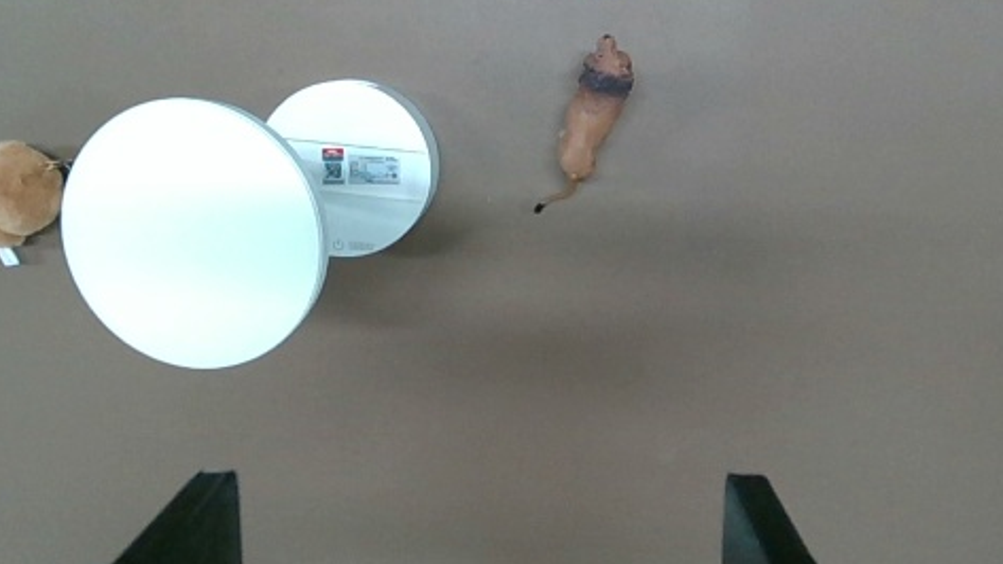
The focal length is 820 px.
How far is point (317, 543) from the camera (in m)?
0.619
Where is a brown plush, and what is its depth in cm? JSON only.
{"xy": [5, 196], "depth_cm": 54.4}
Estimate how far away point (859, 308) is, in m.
0.581
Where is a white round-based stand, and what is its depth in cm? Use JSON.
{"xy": [357, 132], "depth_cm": 54.4}
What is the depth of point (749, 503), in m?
0.136
